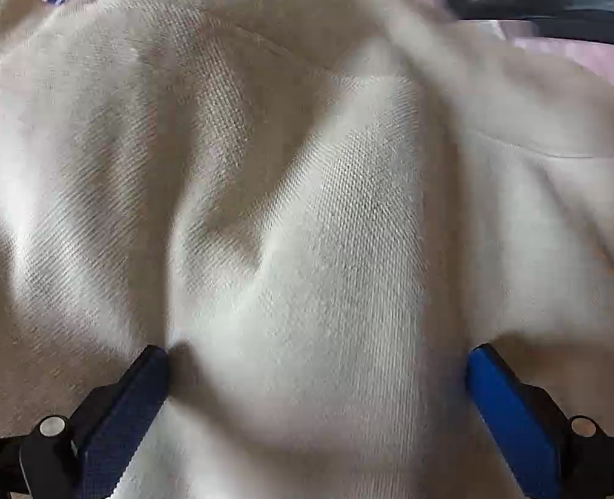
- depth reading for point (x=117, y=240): 11.6 centimetres
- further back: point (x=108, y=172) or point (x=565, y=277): Point (x=565, y=277)
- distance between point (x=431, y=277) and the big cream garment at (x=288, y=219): 5.4 centimetres
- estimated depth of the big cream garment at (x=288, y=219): 12.8 centimetres
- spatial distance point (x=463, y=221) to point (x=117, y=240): 13.2 centimetres
